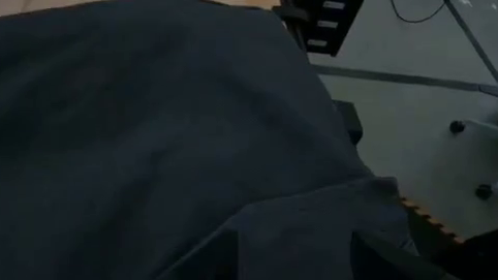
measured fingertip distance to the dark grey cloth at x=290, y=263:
0.048 metres
